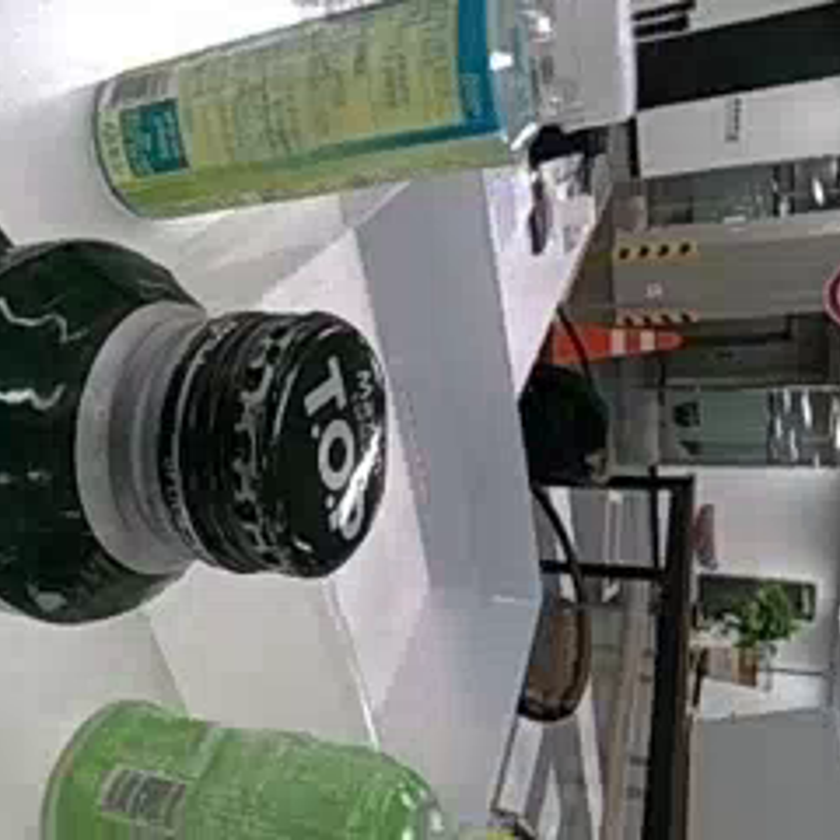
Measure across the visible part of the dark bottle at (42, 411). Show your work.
Actual size: about 5.1 cm
Endpoints: (42, 246), (42, 617)
Size in the image = 617 - 246 = 371 px
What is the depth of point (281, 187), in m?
0.257
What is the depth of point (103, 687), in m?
0.273
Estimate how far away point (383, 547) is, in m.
0.497
